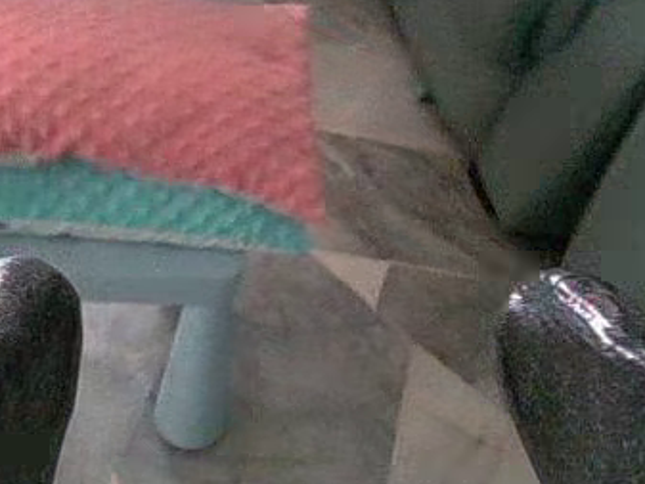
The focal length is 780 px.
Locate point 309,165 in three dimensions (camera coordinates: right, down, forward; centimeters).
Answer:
(-1.2, -6.7, 67.7)

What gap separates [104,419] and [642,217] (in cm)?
67.3

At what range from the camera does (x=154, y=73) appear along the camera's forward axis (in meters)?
0.625

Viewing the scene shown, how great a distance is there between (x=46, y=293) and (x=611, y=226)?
1003 mm

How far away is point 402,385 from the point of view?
3.456ft

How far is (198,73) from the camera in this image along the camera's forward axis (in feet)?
2.104

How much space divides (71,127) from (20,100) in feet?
0.145

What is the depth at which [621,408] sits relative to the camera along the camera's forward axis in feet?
0.260

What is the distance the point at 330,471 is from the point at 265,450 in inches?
3.21

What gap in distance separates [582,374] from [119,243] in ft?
2.122

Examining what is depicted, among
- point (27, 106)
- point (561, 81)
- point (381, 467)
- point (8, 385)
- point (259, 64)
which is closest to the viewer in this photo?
point (8, 385)

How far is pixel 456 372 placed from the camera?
3.592ft

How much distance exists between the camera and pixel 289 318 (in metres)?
1.086

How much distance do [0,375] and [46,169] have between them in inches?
24.15

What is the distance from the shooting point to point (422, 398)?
3.434 feet

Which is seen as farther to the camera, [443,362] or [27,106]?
[443,362]

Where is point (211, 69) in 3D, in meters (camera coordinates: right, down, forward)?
(-0.093, -0.146, 0.651)

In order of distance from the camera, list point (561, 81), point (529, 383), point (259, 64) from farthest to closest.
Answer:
1. point (561, 81)
2. point (259, 64)
3. point (529, 383)

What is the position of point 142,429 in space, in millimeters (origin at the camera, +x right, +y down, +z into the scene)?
(-212, 221, 902)

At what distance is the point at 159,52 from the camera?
64.0cm

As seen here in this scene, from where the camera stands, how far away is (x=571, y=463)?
3.50 inches

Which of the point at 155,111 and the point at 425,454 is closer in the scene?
the point at 155,111
